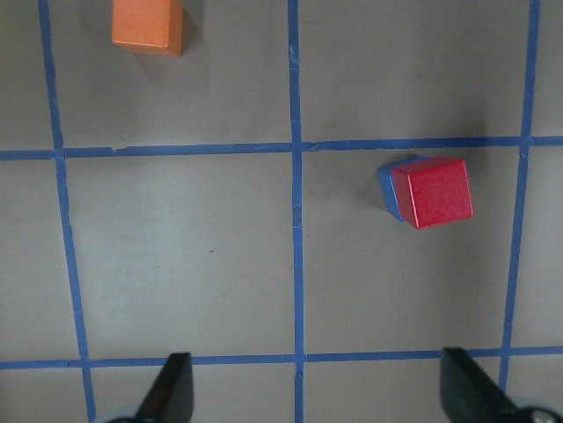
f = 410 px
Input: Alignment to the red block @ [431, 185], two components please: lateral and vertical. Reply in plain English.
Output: You point straight at the red block @ [431, 185] after moving 10.7 centimetres right and 6.4 centimetres up.
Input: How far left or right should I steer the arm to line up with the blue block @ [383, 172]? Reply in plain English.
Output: I need to move sideways to line up with the blue block @ [383, 172], and the move is 8.7 centimetres right.
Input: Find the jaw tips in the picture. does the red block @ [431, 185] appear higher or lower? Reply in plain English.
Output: In the picture, the red block @ [431, 185] appears higher than the jaw tips.
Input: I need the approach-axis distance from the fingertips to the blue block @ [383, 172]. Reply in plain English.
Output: Counting only the direction the gripper points, the blue block @ [383, 172] is ahead of the jaw tips by 25.0 centimetres.
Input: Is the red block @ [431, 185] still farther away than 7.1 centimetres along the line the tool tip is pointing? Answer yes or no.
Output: Yes
